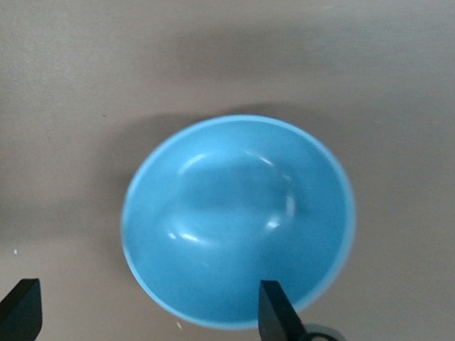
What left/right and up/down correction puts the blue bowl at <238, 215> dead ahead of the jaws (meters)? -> Right: 0.054 m, up: 0.018 m
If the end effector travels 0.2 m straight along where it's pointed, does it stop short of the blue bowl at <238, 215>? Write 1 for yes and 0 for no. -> 0
